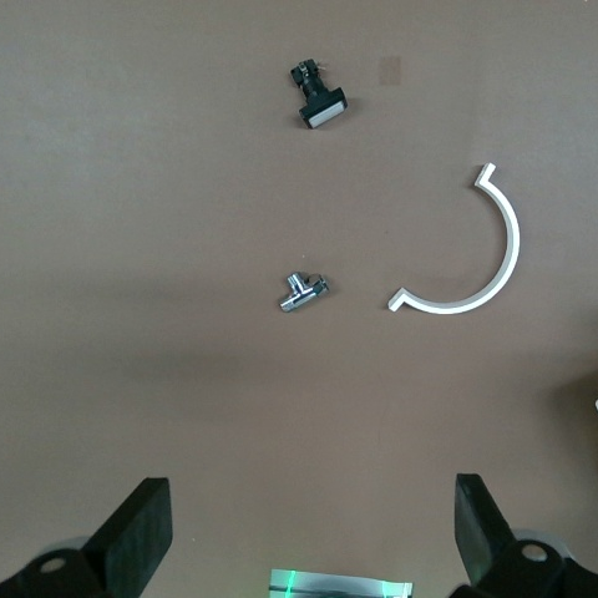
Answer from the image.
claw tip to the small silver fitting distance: 39.9 cm
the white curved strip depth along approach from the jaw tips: 39.1 cm
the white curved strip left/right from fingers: right: 7.2 cm
